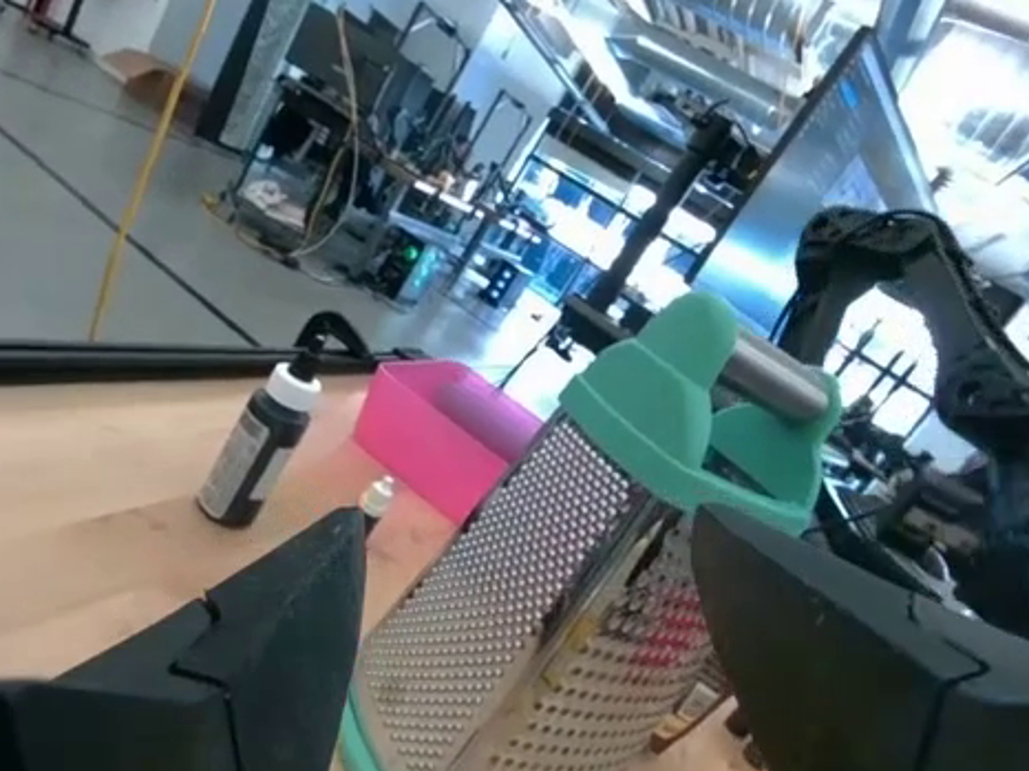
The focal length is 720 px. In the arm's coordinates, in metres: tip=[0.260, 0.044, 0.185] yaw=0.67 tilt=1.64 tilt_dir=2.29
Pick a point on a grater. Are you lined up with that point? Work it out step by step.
Grater: pixel (533, 659)
Spot straight below the gripper: below the image
Error right in the image ≈ 0.079 m
Error up in the image ≈ 0.137 m
Image right, in the arm's axes = (cos(yaw), sin(yaw)) = (cos(0.67), sin(0.67)) = (0.784, 0.621)
Image up, in the arm's axes = (-sin(yaw), cos(yaw)) = (-0.621, 0.784)
Move = error right × image right + error up × image up = 0.079 × (0.784, 0.621) + 0.137 × (-0.621, 0.784) = (-0.023, 0.156) m
Goal = tip + move = (0.260, 0.044) + (-0.023, 0.156) = (0.237, 0.200) m
Length of the move = √((-0.023)² + 0.156²) = 0.158 m
Lined up (within 0.02 m)? 0.158 ≥ 0.02, so no
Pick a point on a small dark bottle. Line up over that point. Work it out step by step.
Small dark bottle: pixel (272, 423)
Spot straight below the gripper: below the image
Error right in the image ≈ -0.060 m
Error up in the image ≈ 0.264 m
Image right, in the arm's axes = (cos(yaw), sin(yaw)) = (cos(0.67), sin(0.67)) = (0.784, 0.621)
Image up, in the arm's axes = (-sin(yaw), cos(yaw)) = (-0.621, 0.784)
Move = error right × image right + error up × image up = -0.060 × (0.784, 0.621) + 0.264 × (-0.621, 0.784) = (-0.211, 0.170) m
Goal = tip + move = (0.260, 0.044) + (-0.211, 0.170) = (0.049, 0.214) m
Length of the move = √((-0.211)² + 0.170²) = 0.271 m
Lined up already (within 0.02 m)? 0.271 ≥ 0.02, so no
